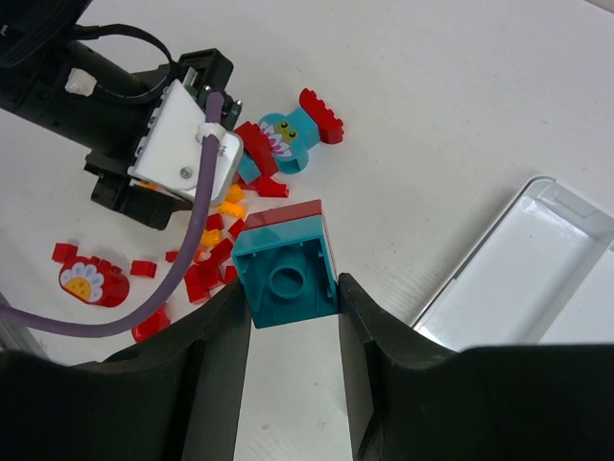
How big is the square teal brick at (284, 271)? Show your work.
Real size ≈ 3.5 cm
Edges: (275, 225), (295, 321)
Size in pixels = √((295 - 275)² + (321 - 225)²) = 98 px
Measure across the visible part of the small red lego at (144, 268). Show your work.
Real size ≈ 2.4 cm
Edges: (132, 266), (155, 270)
Size in pixels = √((155 - 132)² + (270 - 266)²) = 23 px
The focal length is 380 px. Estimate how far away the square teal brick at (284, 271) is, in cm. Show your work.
Depth = focal length × real size / size in pixels = 380 × 3.5 / 98 = 13.6 cm
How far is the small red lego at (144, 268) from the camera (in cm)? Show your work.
Depth = focal length × real size / size in pixels = 380 × 2.4 / 23 = 39.7 cm
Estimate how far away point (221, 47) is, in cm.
48.3
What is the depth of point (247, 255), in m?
0.132
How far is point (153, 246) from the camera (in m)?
0.414
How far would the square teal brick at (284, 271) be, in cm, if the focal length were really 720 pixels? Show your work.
Depth = focal length × real size / size in pixels = 720 × 3.5 / 98 = 25.7 cm
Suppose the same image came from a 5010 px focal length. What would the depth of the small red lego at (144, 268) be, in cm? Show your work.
Depth = focal length × real size / size in pixels = 5010 × 2.4 / 23 = 522.8 cm
